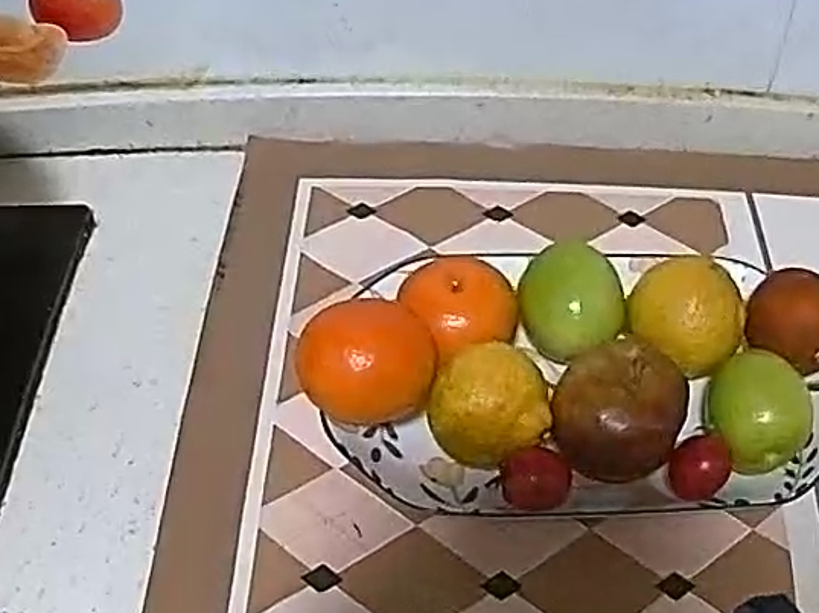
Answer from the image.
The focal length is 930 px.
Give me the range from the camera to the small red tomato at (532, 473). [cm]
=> I'd estimate 40.0 cm.
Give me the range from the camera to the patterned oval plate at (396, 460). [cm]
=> I'd estimate 44.6 cm.
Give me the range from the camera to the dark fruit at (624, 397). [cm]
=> I'd estimate 40.0 cm.
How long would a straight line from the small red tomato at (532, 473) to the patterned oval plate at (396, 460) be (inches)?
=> Around 2.9 in.
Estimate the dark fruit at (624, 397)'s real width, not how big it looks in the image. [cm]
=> Around 5.8 cm, I'd say.
